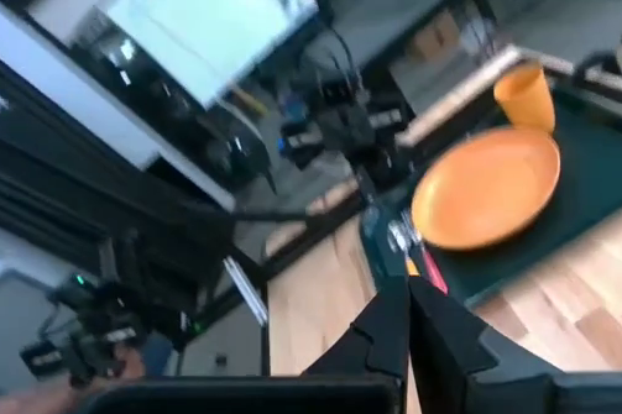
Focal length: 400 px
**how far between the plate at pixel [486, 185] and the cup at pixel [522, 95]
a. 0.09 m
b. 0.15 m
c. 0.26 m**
b

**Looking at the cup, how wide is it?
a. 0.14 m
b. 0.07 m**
b

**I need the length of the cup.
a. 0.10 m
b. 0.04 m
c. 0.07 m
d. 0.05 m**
a

